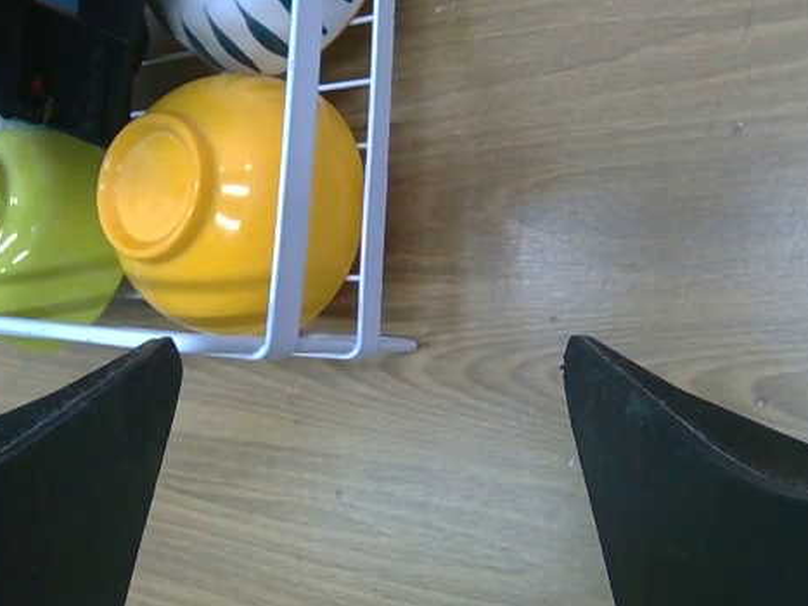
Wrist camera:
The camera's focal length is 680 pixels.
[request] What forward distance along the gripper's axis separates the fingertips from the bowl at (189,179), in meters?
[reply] Estimated 0.092 m.
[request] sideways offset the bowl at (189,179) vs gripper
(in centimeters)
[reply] Roughly 6.4 cm left for the bowl at (189,179).
